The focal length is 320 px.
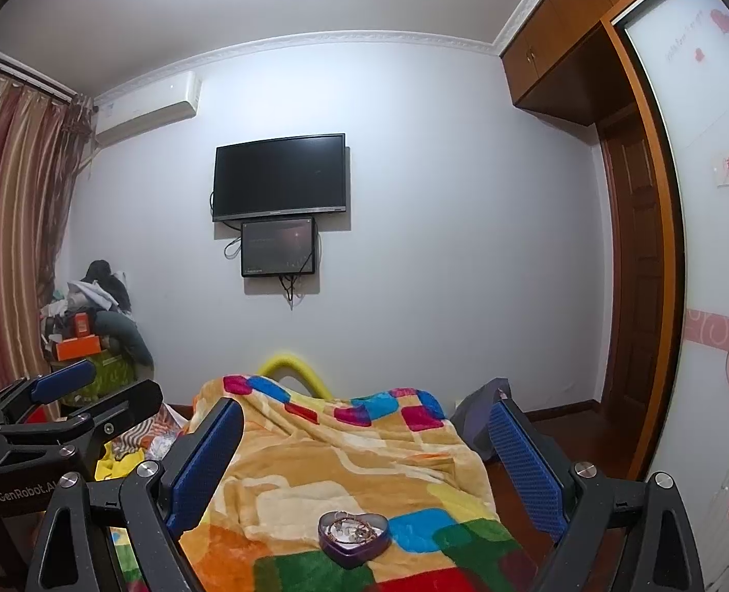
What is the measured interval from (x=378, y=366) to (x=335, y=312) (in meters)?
0.373

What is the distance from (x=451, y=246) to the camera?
165.4 centimetres

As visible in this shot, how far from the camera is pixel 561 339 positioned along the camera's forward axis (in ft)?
5.635

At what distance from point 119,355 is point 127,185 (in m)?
1.093

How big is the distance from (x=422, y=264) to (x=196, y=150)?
1.487 m

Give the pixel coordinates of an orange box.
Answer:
(82, 345)

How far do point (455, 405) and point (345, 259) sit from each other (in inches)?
40.67

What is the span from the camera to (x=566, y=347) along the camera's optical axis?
5.656 feet

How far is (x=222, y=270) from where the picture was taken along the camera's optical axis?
162.3cm

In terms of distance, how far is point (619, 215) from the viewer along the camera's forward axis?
150.8 cm

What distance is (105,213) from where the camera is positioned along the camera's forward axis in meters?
1.564

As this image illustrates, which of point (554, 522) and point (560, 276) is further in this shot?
point (560, 276)

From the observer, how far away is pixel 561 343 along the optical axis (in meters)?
1.719

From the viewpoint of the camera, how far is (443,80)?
1592 millimetres

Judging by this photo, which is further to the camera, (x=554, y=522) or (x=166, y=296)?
(x=166, y=296)

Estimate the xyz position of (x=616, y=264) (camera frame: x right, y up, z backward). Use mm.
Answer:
(1632, 237, -1578)

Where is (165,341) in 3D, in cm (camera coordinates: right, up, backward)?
(-119.8, -25.6, -163.1)
